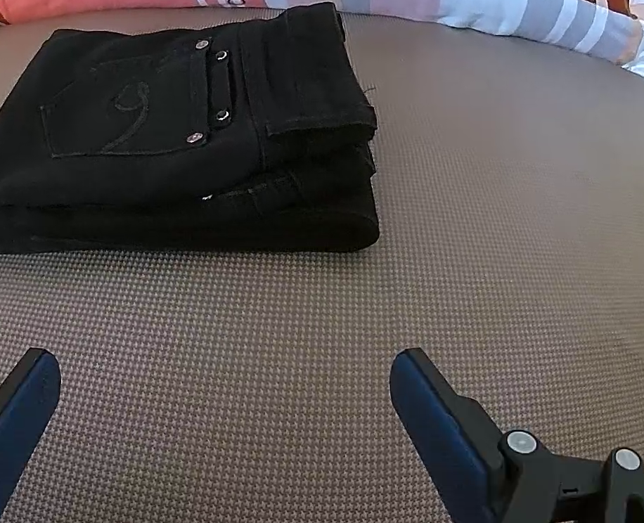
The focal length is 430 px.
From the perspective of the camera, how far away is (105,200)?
19.7 cm

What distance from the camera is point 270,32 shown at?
0.272 metres

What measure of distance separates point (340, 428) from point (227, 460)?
4.9cm

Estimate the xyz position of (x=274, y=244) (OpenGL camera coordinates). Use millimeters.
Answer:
(-24, 9, -221)

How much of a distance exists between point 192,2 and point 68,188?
0.327 meters

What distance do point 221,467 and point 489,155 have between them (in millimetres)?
266

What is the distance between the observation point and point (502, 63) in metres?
0.396

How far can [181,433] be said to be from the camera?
16.4 cm

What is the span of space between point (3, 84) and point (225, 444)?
39.3 centimetres

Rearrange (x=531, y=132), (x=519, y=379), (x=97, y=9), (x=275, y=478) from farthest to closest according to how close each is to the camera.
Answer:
(x=97, y=9), (x=531, y=132), (x=519, y=379), (x=275, y=478)

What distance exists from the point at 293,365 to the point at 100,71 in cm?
25.7

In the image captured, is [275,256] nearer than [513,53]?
Yes

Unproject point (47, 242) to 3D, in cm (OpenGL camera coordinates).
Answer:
(-14.6, 0.9, -19.8)

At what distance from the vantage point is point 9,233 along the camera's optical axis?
0.191m

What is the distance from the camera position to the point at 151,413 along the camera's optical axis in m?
0.167

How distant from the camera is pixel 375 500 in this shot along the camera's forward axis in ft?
0.514

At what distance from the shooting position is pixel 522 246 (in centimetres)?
24.5

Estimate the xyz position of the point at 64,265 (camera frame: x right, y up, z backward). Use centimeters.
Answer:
(-13.8, -0.4, -20.4)

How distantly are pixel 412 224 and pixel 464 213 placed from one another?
0.038 m

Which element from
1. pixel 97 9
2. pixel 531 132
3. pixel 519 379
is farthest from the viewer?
pixel 97 9

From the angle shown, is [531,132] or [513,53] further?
[513,53]

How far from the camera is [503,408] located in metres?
0.185

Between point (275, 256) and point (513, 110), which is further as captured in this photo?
point (513, 110)
